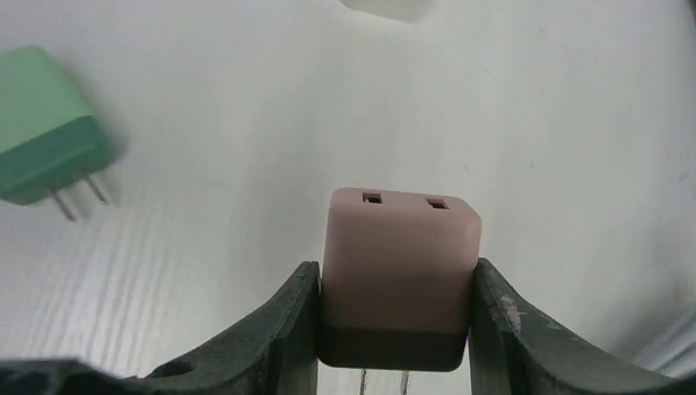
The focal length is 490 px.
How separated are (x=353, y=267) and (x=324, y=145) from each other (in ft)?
0.415

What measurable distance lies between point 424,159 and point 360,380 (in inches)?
4.48

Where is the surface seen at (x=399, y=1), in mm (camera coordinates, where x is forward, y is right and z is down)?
(241, 26, -96)

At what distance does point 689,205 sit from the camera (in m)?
0.302

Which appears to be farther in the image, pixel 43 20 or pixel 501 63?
pixel 501 63

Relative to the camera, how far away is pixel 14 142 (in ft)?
0.599

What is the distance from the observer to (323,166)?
0.239 meters

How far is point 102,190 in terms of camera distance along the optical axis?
213 millimetres

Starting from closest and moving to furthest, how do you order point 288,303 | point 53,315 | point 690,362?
1. point 288,303
2. point 53,315
3. point 690,362

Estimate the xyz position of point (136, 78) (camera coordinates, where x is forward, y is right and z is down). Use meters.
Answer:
(0.222, -0.090, -0.051)

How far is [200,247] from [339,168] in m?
0.073

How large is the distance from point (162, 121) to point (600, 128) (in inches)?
9.68

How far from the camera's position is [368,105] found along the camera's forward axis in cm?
24.9

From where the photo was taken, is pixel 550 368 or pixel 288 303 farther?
pixel 288 303

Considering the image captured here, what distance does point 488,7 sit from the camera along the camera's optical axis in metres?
0.276

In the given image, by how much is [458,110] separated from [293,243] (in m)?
0.114

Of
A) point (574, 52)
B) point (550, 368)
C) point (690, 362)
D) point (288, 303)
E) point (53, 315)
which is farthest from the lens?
point (574, 52)

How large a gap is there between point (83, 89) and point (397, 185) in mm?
143

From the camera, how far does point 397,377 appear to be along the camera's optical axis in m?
0.236

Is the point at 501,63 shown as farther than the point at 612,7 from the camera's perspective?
No

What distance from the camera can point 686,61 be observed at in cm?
31.6

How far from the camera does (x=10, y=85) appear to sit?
0.186 meters

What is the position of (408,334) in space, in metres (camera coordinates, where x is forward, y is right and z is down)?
(0.125, 0.016, 0.035)
